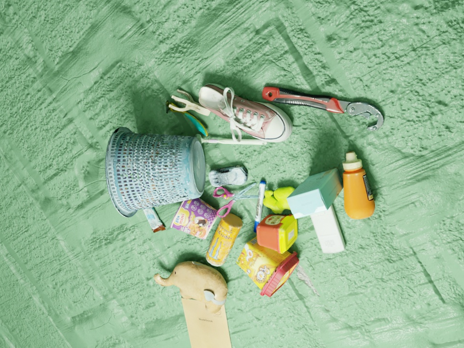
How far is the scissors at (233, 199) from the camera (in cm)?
112.5
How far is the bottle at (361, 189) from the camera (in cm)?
98.3
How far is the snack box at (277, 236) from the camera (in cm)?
109.2
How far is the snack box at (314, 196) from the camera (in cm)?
96.2
